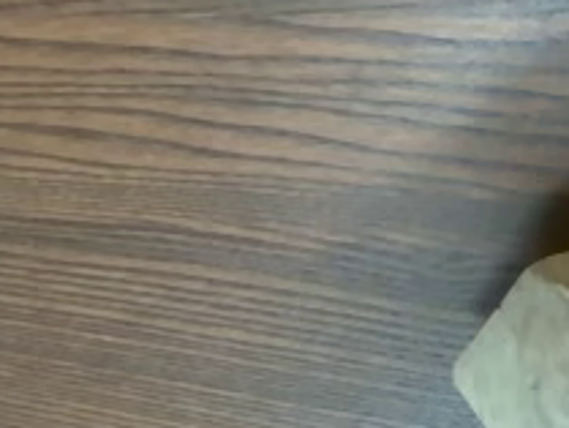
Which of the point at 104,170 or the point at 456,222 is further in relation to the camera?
the point at 104,170

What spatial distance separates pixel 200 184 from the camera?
303 mm

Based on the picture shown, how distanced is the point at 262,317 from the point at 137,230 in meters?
0.054

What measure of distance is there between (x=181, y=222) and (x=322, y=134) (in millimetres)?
61

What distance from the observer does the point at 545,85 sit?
0.844 feet

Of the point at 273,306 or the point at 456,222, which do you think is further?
the point at 273,306

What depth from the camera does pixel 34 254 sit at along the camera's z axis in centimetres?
33.3

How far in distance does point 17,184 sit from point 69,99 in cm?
4.0

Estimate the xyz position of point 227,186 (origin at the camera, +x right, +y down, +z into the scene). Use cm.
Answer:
(-1.9, -0.9, 30.0)

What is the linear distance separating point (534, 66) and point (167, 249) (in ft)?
0.457

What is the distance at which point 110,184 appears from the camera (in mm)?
315

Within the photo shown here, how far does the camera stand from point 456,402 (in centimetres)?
28.9

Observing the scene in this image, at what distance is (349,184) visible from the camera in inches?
11.20

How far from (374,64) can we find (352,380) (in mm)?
106

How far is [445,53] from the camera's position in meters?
0.265

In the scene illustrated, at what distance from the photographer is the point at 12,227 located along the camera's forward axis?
1.094 ft

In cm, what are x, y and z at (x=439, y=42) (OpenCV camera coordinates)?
(4.7, -5.2, 26.5)

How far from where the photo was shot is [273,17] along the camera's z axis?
28.1cm

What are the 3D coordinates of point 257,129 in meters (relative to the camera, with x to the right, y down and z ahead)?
(-0.009, -0.028, 0.291)

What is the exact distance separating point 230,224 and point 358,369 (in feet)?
0.213
